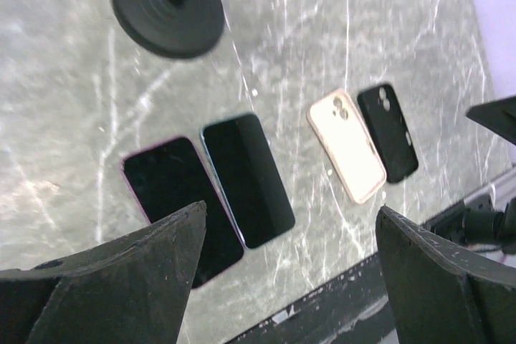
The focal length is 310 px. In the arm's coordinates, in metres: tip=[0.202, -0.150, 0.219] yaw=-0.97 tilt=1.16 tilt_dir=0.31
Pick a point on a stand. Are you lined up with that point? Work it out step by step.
Stand: at (173, 25)
Going straight down, the gripper lands at: (189, 220)
Offset right in the picture ≈ -0.038 m
Offset up in the picture ≈ 0.192 m
Picture right, in the arm's axes = (cos(yaw), sin(yaw)) = (cos(-0.97), sin(-0.97)) = (0.565, -0.825)
Picture up, in the arm's axes = (-sin(yaw), cos(yaw)) = (0.825, 0.565)
Move = offset right * picture right + offset up * picture up = -0.038 * (0.565, -0.825) + 0.192 * (0.825, 0.565) = (0.137, 0.140) m
New position = tip + move = (0.202, -0.150) + (0.137, 0.140) = (0.339, -0.010) m
Distance to move = sqrt(0.137^2 + 0.140^2) = 0.196 m
Lined up (within 0.02 m)? 0.196 >= 0.02, so no
